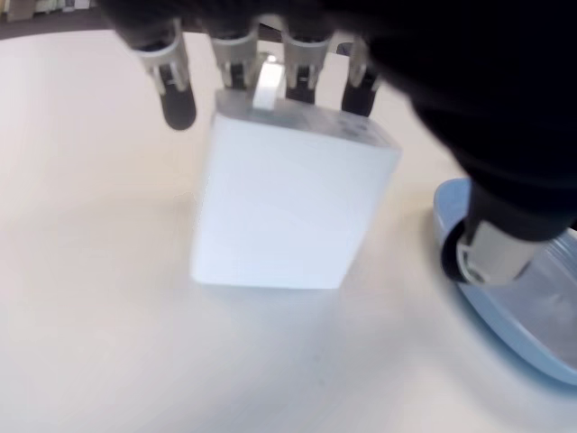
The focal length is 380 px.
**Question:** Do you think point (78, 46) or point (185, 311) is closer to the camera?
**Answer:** point (185, 311)

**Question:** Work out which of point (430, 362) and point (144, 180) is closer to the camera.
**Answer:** point (430, 362)

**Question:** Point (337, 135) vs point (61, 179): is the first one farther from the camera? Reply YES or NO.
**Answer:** NO

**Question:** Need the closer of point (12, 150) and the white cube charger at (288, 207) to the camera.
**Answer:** the white cube charger at (288, 207)

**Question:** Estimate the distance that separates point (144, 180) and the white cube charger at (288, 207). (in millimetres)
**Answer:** roughly 89 millimetres

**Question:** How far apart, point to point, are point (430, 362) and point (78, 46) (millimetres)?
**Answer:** roughly 450 millimetres

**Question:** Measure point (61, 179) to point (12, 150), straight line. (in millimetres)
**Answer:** roughly 53 millimetres

